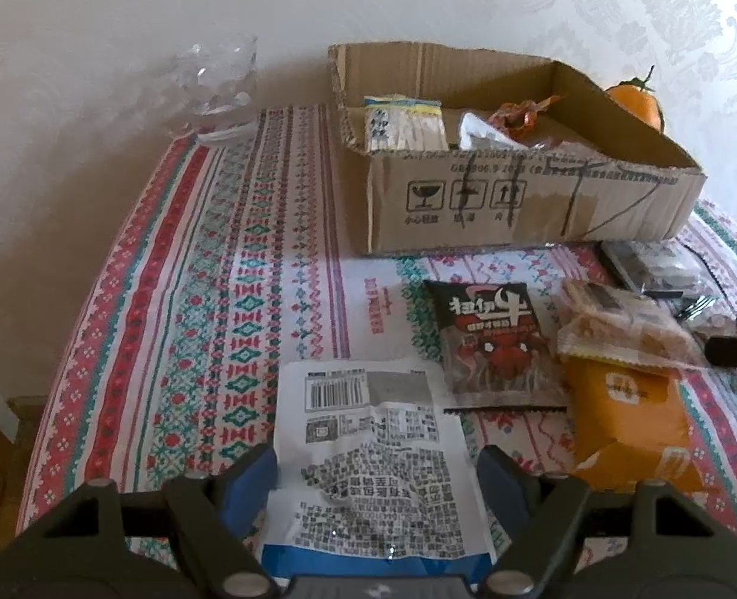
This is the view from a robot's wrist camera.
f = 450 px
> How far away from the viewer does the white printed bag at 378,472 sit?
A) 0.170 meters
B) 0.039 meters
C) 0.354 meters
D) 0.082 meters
A) 0.170 meters
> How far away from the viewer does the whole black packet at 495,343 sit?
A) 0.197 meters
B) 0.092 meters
A) 0.197 meters
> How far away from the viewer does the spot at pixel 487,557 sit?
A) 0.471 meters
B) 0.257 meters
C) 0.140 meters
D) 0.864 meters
C) 0.140 meters
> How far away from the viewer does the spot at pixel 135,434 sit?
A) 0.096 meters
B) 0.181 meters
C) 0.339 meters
B) 0.181 meters
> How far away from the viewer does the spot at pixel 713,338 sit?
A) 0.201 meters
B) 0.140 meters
A) 0.201 meters
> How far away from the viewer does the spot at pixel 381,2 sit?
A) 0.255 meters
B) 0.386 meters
B) 0.386 meters
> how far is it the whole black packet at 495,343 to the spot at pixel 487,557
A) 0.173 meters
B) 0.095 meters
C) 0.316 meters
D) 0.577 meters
B) 0.095 meters
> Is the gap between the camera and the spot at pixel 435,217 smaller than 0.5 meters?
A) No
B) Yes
B) Yes
